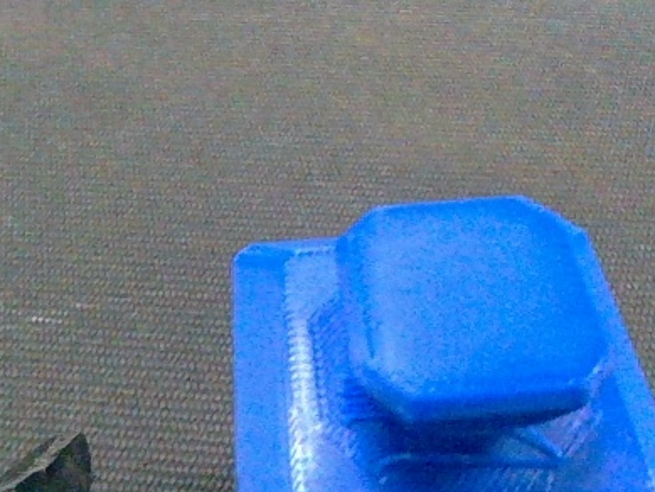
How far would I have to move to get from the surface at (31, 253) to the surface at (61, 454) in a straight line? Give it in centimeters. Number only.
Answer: 10.0
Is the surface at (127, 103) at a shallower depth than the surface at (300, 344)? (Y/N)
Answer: N
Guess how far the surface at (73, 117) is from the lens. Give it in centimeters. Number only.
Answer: 21.0
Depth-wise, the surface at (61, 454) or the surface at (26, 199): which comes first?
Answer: surface at (61, 454)
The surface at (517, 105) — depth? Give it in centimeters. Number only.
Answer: 21.3
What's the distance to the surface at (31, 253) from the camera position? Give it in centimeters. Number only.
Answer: 17.8
